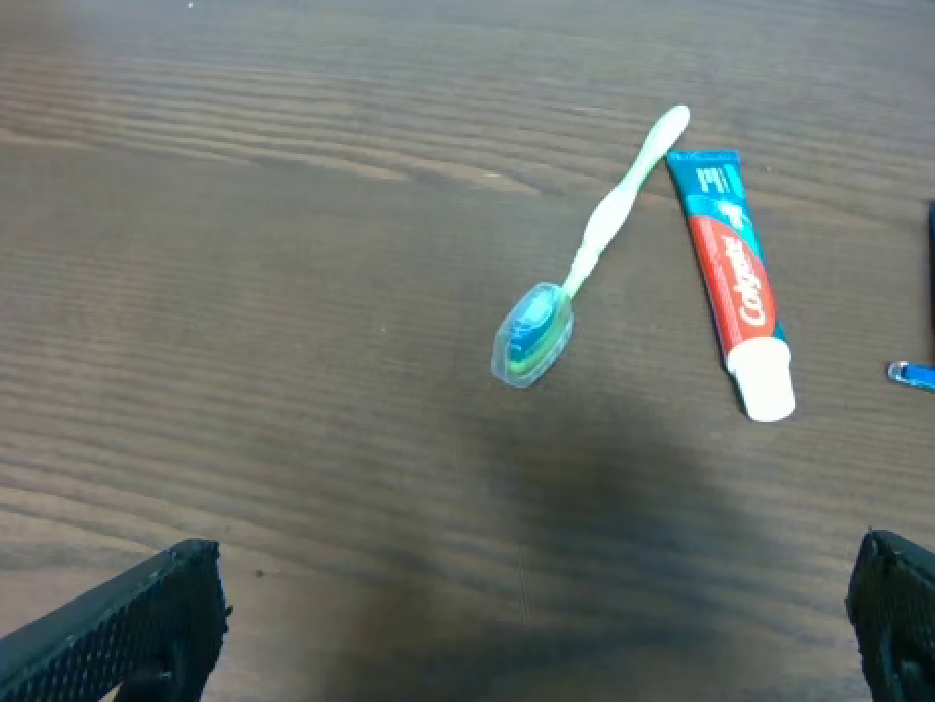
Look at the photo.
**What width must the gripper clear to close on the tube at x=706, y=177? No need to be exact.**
Looks like 2 centimeters.

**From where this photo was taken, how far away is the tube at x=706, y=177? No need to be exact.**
It's roughly 29 centimeters from the lens.

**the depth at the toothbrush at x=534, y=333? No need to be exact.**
Maybe 23 centimeters.

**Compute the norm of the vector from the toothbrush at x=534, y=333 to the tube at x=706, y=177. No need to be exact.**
That's roughly 12 centimeters.

